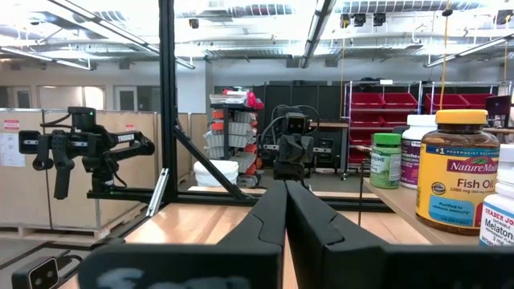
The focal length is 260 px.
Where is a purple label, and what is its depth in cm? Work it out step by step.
Pixel: (411, 145)
Edges: (409, 184), (411, 139)
Apparent size = √((411 - 409)² + (184 - 139)²) = 45 px
Actual size ≈ 7.6 cm
Depth = focal length · actual size / apparent size = 260 · 7.6 / 45 = 43.9 cm
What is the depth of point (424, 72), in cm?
468.1
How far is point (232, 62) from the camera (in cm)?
514.4
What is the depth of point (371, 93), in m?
3.928
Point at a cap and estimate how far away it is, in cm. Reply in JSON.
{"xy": [452, 116], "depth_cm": 28.3}
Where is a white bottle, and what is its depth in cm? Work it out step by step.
Pixel: (422, 123)
Edges: (403, 185), (424, 114)
Apparent size = √((424 - 403)² + (185 - 114)²) = 74 px
Actual size ≈ 12.7 cm
Depth = focal length · actual size / apparent size = 260 · 12.7 / 74 = 44.6 cm
